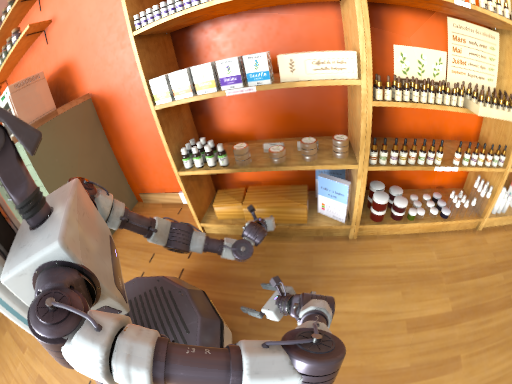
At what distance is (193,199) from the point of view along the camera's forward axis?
1118mm

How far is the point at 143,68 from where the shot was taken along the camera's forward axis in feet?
2.331

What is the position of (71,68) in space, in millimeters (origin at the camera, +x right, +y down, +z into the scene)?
(-1224, -819, 1000)

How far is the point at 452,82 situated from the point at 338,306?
104.8 centimetres

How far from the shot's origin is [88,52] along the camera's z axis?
0.929 meters

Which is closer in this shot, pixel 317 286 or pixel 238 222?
pixel 317 286

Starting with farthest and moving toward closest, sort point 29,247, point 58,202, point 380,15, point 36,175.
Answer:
1. point 36,175
2. point 380,15
3. point 58,202
4. point 29,247

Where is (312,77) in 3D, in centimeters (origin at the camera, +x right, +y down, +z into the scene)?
(18.2, -36.8, 65.4)

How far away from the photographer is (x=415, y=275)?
77.9 cm

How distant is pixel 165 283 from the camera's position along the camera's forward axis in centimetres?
70.4

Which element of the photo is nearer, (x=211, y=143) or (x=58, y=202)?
(x=58, y=202)

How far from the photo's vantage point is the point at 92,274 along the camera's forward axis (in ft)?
0.927

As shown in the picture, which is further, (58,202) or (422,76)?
(422,76)

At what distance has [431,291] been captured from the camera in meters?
0.694

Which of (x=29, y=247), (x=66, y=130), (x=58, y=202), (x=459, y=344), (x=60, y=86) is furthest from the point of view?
(x=60, y=86)

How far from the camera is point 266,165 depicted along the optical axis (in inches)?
35.24

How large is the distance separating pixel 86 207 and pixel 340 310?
2.922 feet

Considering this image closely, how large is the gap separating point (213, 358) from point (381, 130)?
1103mm

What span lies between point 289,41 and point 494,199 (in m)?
1.258

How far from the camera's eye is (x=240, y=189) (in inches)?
46.81

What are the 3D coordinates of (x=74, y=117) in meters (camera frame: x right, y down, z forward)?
(-1.100, -0.451, 1.021)

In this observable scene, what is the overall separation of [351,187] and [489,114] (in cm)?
68.7

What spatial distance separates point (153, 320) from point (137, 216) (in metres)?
0.333
